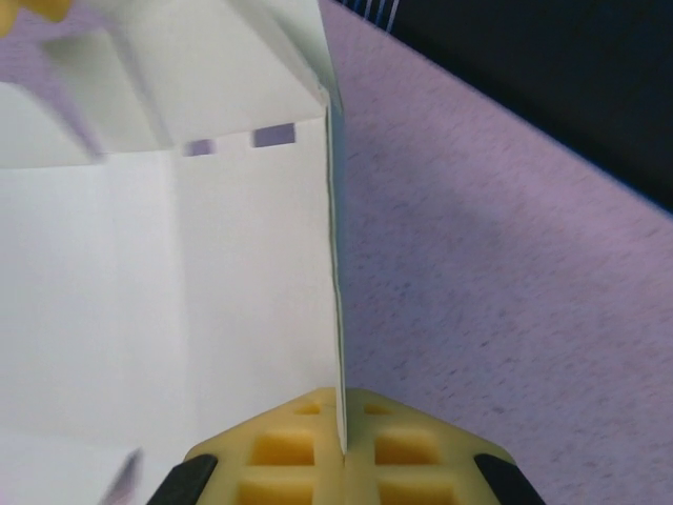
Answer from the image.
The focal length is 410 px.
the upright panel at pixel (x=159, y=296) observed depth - 16.2 cm
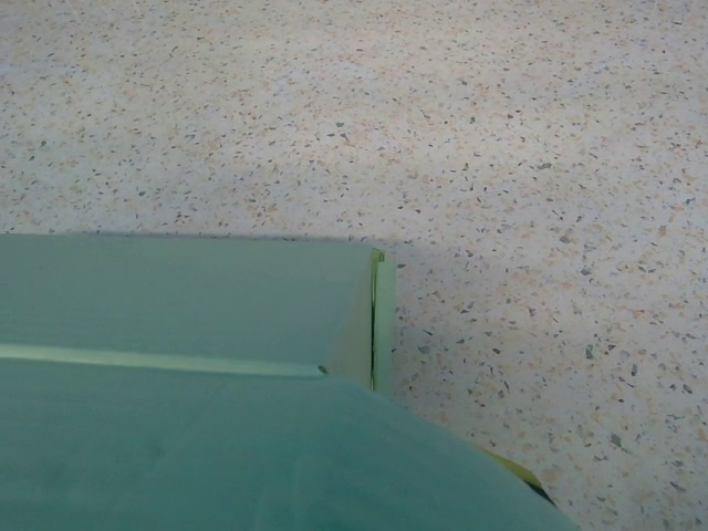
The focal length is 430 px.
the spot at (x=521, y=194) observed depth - 20.6 cm
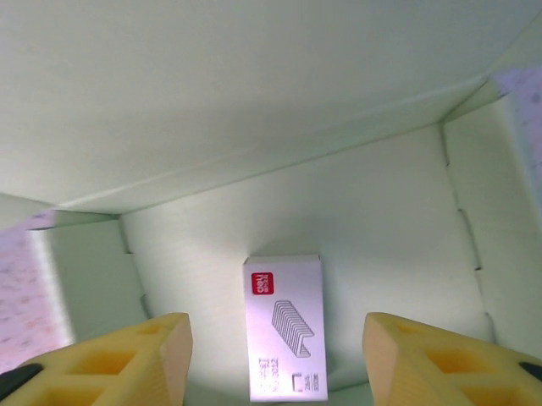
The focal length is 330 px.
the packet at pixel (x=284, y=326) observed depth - 12.6 cm
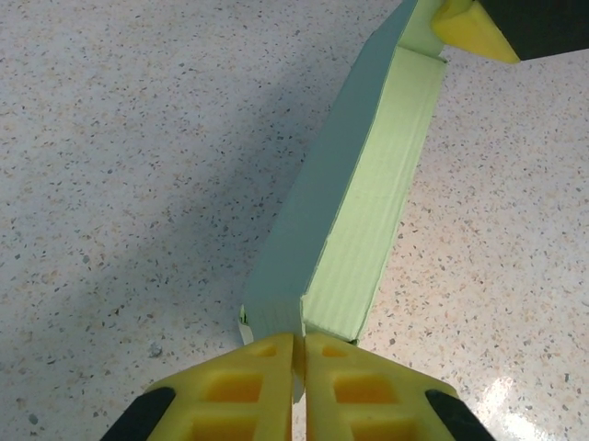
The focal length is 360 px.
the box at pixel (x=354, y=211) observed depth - 13.4 cm
